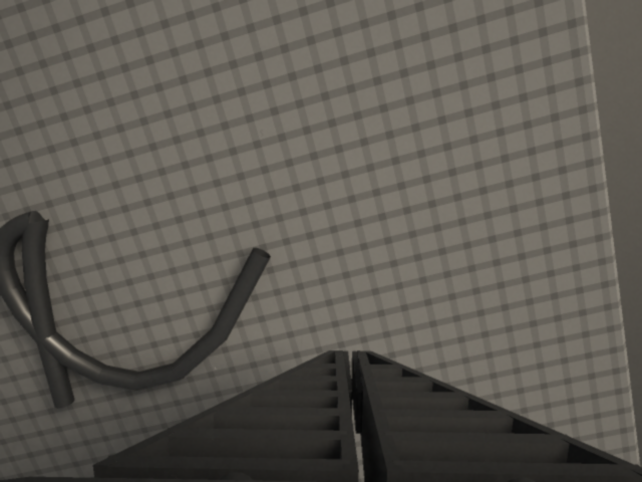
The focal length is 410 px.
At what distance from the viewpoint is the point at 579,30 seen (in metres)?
0.121

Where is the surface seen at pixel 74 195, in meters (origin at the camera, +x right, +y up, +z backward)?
(-0.083, 0.015, -0.139)

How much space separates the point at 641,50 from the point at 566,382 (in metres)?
1.092

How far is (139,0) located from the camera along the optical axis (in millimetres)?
124

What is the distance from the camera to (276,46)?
0.126 metres

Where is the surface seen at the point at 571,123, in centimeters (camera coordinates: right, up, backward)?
(7.7, 3.6, -12.7)

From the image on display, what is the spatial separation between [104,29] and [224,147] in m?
0.050

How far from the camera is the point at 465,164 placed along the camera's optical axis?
0.131 m

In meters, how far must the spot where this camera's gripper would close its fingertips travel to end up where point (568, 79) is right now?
0.107

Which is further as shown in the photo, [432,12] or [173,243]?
[173,243]

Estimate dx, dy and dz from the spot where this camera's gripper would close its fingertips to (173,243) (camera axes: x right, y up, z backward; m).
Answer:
(-0.058, 0.033, -0.031)

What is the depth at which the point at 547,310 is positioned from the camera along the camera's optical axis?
14.2 cm

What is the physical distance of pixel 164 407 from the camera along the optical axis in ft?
0.516

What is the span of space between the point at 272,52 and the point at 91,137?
0.213 feet

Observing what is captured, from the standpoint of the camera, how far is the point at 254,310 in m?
0.146

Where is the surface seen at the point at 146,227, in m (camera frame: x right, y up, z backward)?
(-0.059, 0.005, -0.141)

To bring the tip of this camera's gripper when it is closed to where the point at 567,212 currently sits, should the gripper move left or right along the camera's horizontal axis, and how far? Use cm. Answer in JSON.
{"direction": "right", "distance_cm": 7.2}

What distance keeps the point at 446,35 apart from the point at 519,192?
53mm

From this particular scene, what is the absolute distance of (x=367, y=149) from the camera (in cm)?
13.2

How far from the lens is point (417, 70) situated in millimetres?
125

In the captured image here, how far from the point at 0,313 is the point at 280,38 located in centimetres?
13.9

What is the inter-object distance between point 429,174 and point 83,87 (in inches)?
4.46
